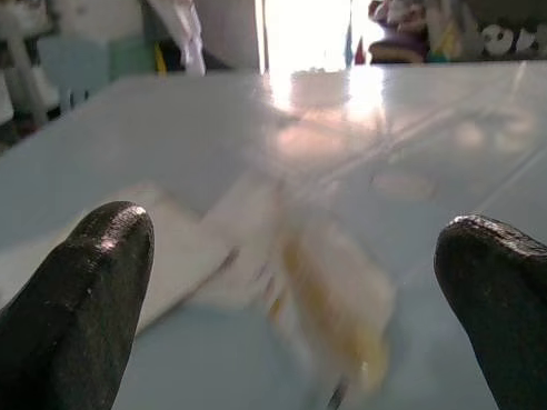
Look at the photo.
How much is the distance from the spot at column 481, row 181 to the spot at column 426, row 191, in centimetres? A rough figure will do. 5 cm
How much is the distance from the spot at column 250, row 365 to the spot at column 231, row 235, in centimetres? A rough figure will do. 8 cm
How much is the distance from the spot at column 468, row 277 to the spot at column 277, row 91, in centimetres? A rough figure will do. 55 cm
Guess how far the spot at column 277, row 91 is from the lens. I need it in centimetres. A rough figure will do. 61 cm
